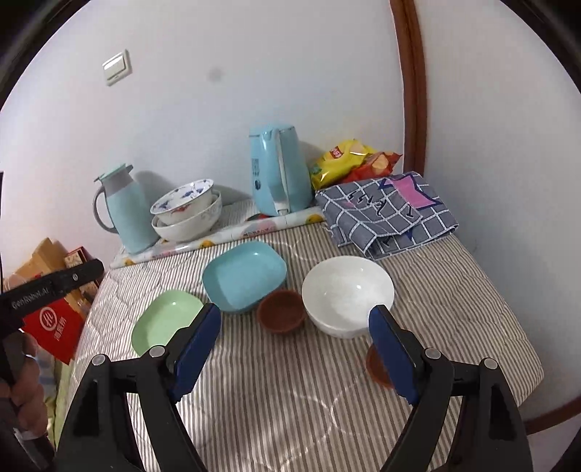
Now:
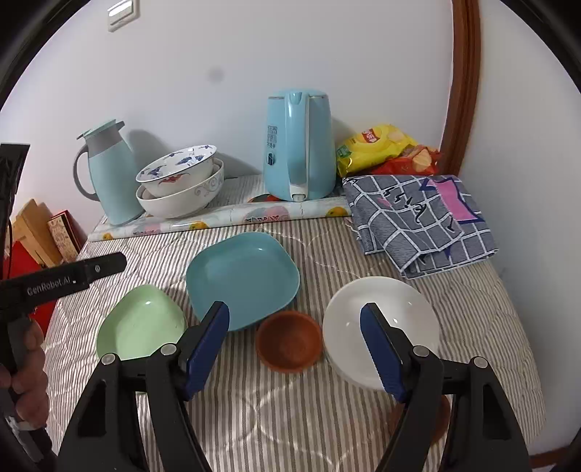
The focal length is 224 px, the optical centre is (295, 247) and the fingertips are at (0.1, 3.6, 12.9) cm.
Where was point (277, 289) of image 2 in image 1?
[271, 280]
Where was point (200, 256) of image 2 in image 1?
[211, 265]
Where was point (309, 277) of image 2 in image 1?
[295, 269]
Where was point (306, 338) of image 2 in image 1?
[296, 307]
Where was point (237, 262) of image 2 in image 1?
[239, 265]
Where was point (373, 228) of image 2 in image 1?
[341, 226]
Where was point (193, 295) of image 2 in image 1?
[209, 293]
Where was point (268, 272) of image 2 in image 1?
[263, 269]
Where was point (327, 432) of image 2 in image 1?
[319, 380]
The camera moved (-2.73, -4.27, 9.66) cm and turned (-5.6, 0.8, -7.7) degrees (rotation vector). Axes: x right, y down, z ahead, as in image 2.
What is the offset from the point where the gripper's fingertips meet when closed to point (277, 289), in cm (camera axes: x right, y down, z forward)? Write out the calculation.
Match in image 1: (271, 280)
Lens distortion: small
Without the rotation = (271, 280) rotated by (5.6, -0.8, 7.7) degrees = (265, 254)
Parallax in y = 254 - 289 = -35 px
Pixels from centre = 254 - 247 = 7 px
Depth = (focal length * move down - pixels from centre * move ahead) / parallax = (224 * (-4.27) - 7 * 9.66) / (-35) = (-956.48 - 67.62) / (-35) = -1024.1 / (-35) = 29.3 cm
Right of the camera = (x - centre x) * depth / focal length = (277 - 295) * 29.3 / 224 = -2.4 cm
Down from the camera = (y - centre y) * depth / focal length = (289 - 247) * 29.3 / 224 = 5.5 cm
From the fingertips = (right, down, depth) - fingertips = (-2.4, 5.5, 29.3) - (0.1, 3.6, 12.9) = (-2.5, 1.9, 16.4) cm
If I closed now, would that point be between the fingertips? no
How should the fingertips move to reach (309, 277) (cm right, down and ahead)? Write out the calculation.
Match in image 1: (295, 269)
Lens distortion: small
Without the rotation = (295, 269) rotated by (5.6, -0.8, 7.7) degrees = (290, 247)
Parallax in y = 247 - 277 = -30 px
Pixels from centre = 247 - 247 = 0 px
Depth = (focal length * move down - pixels from centre * move ahead) / parallax = (224 * (-4.27) - 0 * 9.66) / (-30) = (-956.48 - 0) / (-30) = -956.48 / (-30) = 31.9 cm
Right of the camera = (x - centre x) * depth / focal length = (309 - 295) * 31.9 / 224 = 2.0 cm
Down from the camera = (y - centre y) * depth / focal length = (277 - 247) * 31.9 / 224 = 4.3 cm
From the fingertips = (right, down, depth) - fingertips = (2.0, 4.3, 31.9) - (0.1, 3.6, 12.9) = (1.9, 0.7, 19.0) cm
If I closed now, would that point be between the fingertips? no
